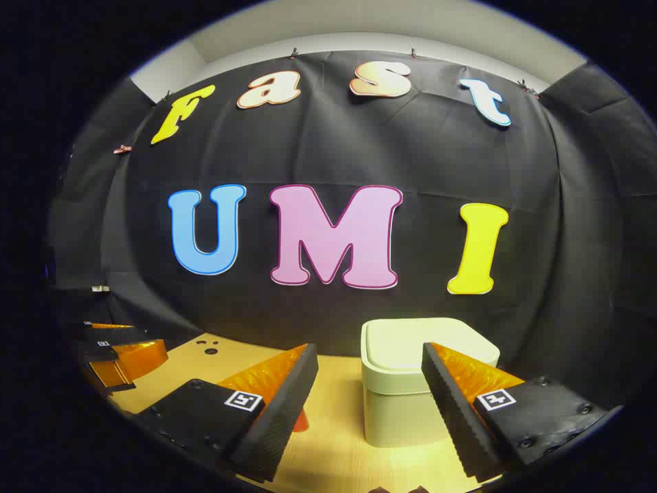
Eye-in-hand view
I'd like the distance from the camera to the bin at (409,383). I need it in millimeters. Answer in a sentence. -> In camera coordinates, the bin at (409,383) has a depth of 193 mm.
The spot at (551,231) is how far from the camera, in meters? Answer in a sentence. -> The estimated depth of the spot at (551,231) from the camera is 0.436 m.
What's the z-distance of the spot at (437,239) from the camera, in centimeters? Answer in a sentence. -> The spot at (437,239) has a depth from the camera of 52.2 cm.
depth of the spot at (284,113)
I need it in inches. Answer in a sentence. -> Relative to the camera, the spot at (284,113) sits at a depth of 21.4 in.
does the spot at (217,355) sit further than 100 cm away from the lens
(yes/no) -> No
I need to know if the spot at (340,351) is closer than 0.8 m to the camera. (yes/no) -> Yes
